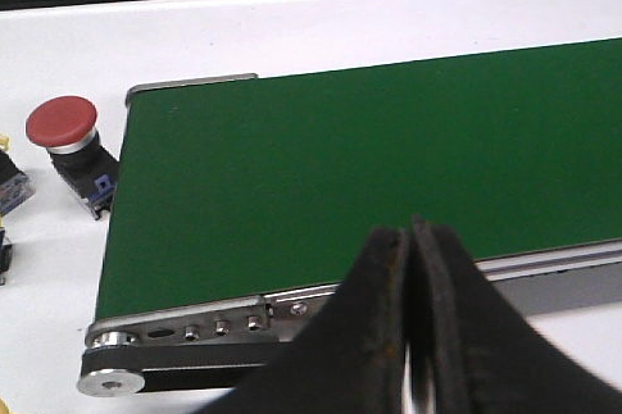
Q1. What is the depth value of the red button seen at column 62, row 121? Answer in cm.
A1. Approximately 36.2 cm

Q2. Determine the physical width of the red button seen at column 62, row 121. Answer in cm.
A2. Approximately 3.8 cm

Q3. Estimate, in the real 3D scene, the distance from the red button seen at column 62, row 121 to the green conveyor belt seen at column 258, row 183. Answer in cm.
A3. Approximately 12.3 cm

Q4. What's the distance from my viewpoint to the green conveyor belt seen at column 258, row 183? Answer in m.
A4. Approximately 0.342 m

